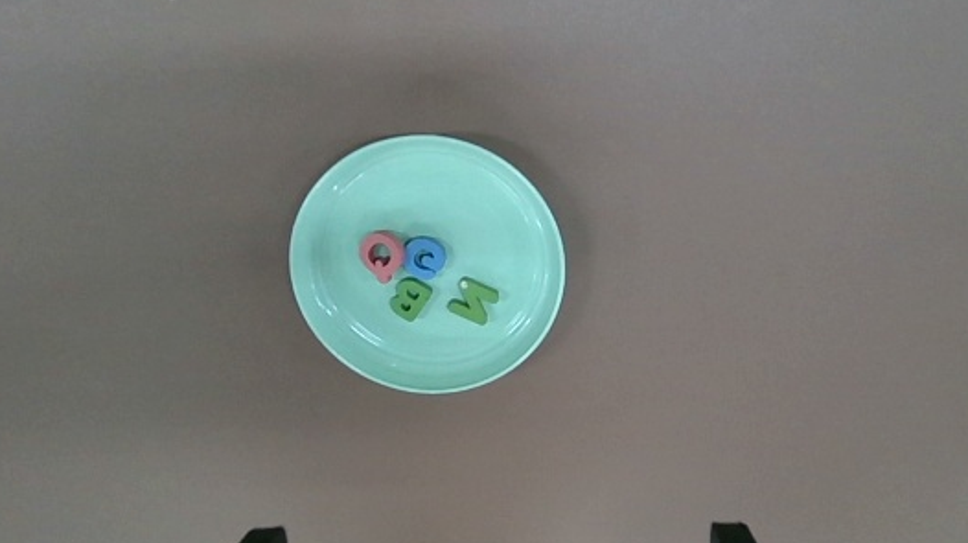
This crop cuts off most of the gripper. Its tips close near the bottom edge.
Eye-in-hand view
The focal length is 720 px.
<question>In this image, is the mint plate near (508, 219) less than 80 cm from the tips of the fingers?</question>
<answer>Yes.</answer>
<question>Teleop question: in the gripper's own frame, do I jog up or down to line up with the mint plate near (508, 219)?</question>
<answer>Up.</answer>
